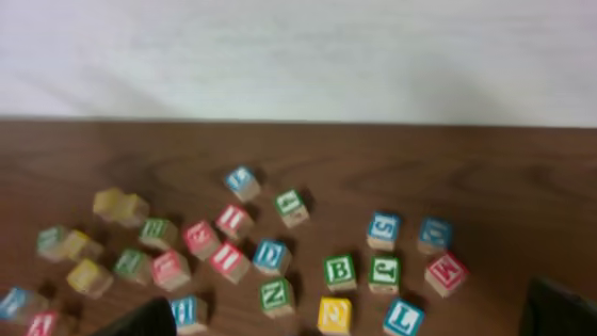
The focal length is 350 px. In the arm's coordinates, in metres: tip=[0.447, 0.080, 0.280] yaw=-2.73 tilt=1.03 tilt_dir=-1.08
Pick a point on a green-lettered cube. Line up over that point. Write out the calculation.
Green-lettered cube: at (339, 271)
Spot straight below the gripper: below the image
Gap right in the image ≈ -0.033 m
Gap up in the image ≈ 0.110 m
Image right, in the arm's axes = (cos(yaw), sin(yaw)) = (cos(-2.73), sin(-2.73)) = (-0.916, -0.400)
Image up, in the arm's axes = (-sin(yaw), cos(yaw)) = (0.400, -0.916)
Move = gap right × image right + gap up × image up = -0.033 × (-0.916, -0.400) + 0.110 × (0.400, -0.916) = (0.074, -0.088) m
Target = tip + move = (0.447, 0.080) + (0.074, -0.088) = (0.521, -0.008) m
Distance to move = √(0.074² + (-0.088)²) = 0.115 m
Lined up before moving (within 0.02 m)? 0.115 ≥ 0.02, so no
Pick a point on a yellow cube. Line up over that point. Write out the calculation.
Yellow cube: at (335, 307)
Spot straight below the gripper: below the image
Gap right in the image ≈ -0.037 m
Gap up in the image ≈ 0.073 m
Image right, in the arm's axes = (cos(yaw), sin(yaw)) = (cos(-2.73), sin(-2.73)) = (-0.916, -0.400)
Image up, in the arm's axes = (-sin(yaw), cos(yaw)) = (0.400, -0.916)
Move = gap right × image right + gap up × image up = -0.037 × (-0.916, -0.400) + 0.073 × (0.400, -0.916) = (0.063, -0.052) m
Target = tip + move = (0.447, 0.080) + (0.063, -0.052) = (0.510, 0.028) m
Distance to move = √(0.063² + (-0.052)²) = 0.082 m
Lined up before moving (within 0.02 m)? 0.082 ≥ 0.02, so no
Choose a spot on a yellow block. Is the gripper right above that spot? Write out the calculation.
Yellow block: at (81, 277)
Spot straight below the gripper: below the image
Gap right in the image ≈ -0.341 m
Gap up in the image ≈ 0.117 m
Image right, in the arm's axes = (cos(yaw), sin(yaw)) = (cos(-2.73), sin(-2.73)) = (-0.916, -0.400)
Image up, in the arm's axes = (-sin(yaw), cos(yaw)) = (0.400, -0.916)
Move = gap right × image right + gap up × image up = -0.341 × (-0.916, -0.400) + 0.117 × (0.400, -0.916) = (0.359, 0.029) m
Target = tip + move = (0.447, 0.080) + (0.359, 0.029) = (0.806, 0.109) m
Distance to move = √(0.359² + 0.029²) = 0.360 m
Lined up (within 0.02 m)? 0.360 ≥ 0.02, so no
